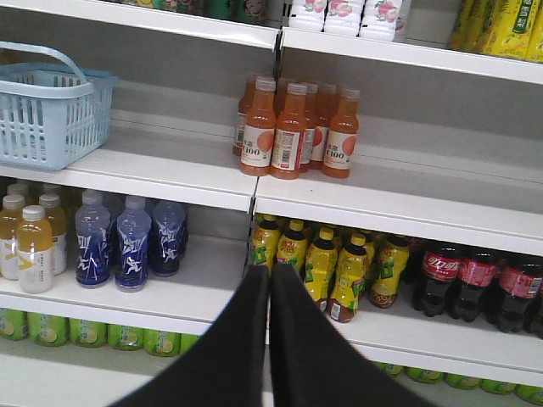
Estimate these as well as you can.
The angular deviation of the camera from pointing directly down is 66 degrees.
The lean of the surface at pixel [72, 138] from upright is 5 degrees.
